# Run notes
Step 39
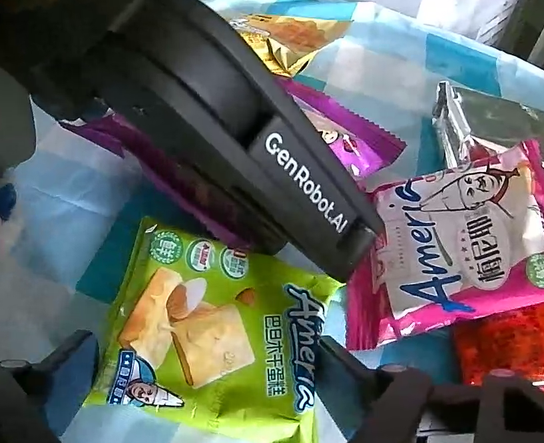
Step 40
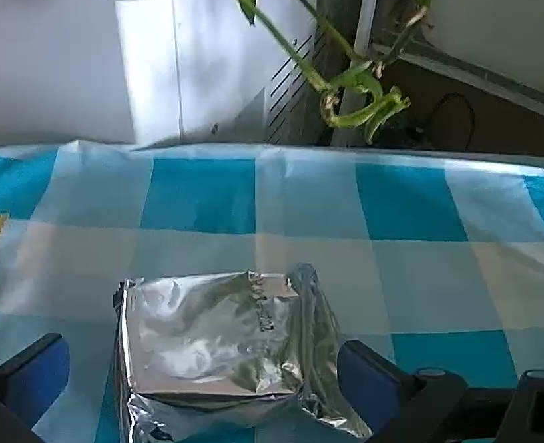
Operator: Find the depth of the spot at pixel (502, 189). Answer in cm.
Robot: ~27.6 cm
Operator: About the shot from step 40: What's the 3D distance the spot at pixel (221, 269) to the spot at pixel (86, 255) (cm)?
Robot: ~6.2 cm
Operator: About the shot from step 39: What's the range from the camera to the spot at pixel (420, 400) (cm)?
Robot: ~8.2 cm
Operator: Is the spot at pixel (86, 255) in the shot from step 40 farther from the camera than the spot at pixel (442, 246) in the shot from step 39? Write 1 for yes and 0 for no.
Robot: 1
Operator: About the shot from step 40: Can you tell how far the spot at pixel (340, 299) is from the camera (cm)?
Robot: ~21.2 cm
